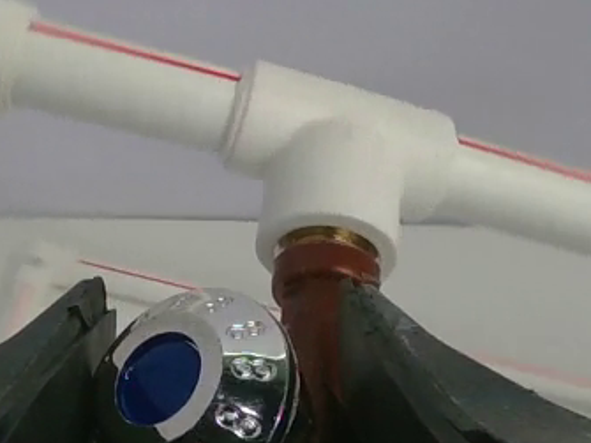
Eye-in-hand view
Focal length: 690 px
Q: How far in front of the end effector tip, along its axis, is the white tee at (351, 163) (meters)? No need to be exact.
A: 0.04 meters
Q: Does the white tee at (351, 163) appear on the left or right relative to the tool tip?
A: right
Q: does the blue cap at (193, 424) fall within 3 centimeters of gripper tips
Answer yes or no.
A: no
